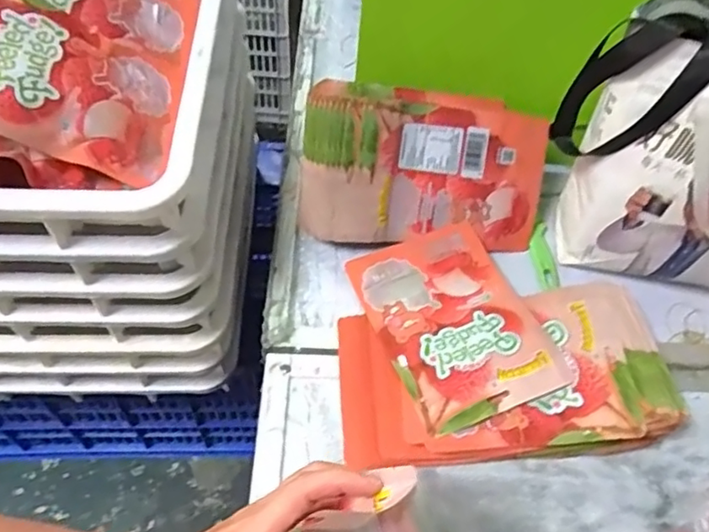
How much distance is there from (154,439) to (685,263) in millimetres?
950

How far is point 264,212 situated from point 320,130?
1.513 ft

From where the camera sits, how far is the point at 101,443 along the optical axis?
1134 mm

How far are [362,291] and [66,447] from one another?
31.77 inches

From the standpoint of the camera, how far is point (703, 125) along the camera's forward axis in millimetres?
520

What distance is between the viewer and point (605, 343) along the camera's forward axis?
23.17 inches

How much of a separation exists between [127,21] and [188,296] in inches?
11.14

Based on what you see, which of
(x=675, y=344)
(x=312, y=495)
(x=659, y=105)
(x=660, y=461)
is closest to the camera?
(x=312, y=495)

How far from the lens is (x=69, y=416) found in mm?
1029

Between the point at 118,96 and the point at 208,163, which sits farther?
the point at 208,163

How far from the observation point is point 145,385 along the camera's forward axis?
0.774 m

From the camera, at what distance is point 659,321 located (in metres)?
0.680

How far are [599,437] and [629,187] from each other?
0.814ft

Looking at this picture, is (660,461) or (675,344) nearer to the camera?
(660,461)

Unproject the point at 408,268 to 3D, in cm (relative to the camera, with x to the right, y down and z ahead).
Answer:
(6.1, 0.2, 67.1)

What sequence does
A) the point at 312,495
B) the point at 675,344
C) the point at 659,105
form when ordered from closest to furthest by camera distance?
the point at 312,495, the point at 659,105, the point at 675,344

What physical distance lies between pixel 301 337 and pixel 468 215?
0.778 feet

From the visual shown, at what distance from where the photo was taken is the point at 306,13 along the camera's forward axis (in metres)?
0.955

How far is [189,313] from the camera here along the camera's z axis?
63.8cm

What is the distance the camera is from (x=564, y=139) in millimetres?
644

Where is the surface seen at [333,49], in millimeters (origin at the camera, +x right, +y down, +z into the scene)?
(-33, -334, 924)

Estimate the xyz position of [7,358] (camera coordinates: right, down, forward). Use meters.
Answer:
(-0.405, 0.108, 0.700)
